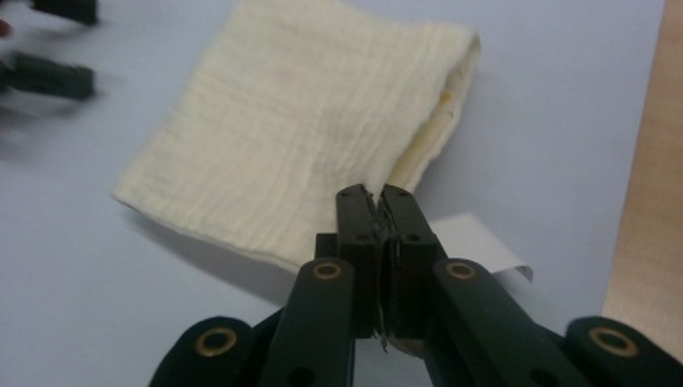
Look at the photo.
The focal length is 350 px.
**Compute the depth of the surface at (x=356, y=178) in camera coordinates. I need it in inches. Tell me briefly.**
Depth: 5.8 inches.

**distance camera the surface at (x=198, y=152)
I need it in inches. Tell me briefly.**
Depth: 7.1 inches.

**From the viewpoint of this shot, is the surface at (x=70, y=112) under 5 inches away?**
no

